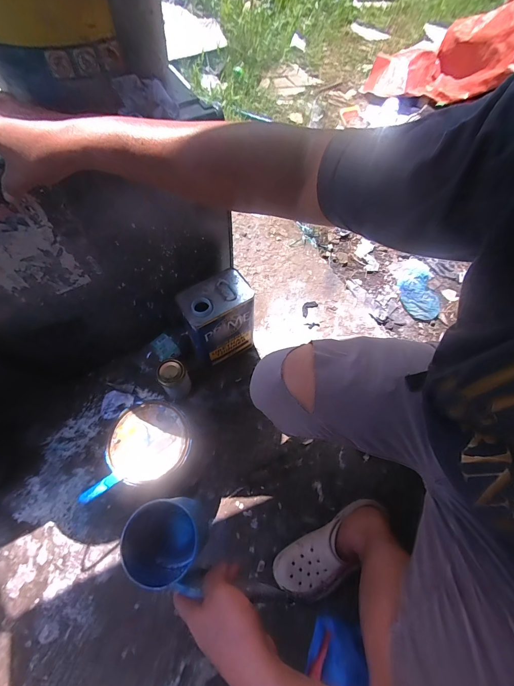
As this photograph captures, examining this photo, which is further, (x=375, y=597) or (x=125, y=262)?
(x=125, y=262)

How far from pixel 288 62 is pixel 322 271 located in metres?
1.560

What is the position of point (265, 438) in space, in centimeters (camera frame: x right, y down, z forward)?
(2.2, 25.9, 79.7)

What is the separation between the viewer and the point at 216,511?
0.711 meters

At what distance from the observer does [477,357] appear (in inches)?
11.27

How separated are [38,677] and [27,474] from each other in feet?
1.299

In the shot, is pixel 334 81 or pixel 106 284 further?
pixel 334 81

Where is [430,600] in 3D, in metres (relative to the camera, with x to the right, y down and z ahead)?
(0.196, 0.290, 0.330)

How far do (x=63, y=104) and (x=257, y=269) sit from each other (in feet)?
2.274

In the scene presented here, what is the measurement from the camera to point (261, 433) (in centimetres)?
80.0

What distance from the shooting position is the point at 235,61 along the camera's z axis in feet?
5.719

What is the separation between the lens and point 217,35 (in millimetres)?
1946

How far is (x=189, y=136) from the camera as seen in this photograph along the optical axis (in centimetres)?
30.8

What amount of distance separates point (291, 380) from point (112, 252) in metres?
0.404

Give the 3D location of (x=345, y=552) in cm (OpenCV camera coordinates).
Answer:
(18.8, 44.6, 62.2)

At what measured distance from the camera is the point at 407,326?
3.350 ft

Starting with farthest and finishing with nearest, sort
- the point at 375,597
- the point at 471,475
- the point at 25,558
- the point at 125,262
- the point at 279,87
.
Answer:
the point at 279,87, the point at 25,558, the point at 125,262, the point at 375,597, the point at 471,475

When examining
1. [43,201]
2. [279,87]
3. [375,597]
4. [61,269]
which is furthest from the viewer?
[279,87]

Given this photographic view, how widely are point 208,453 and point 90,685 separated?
0.481 m

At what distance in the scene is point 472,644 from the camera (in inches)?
11.22

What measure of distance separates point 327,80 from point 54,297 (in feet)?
6.417

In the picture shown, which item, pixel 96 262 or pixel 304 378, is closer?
pixel 304 378

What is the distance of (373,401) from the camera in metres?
0.477
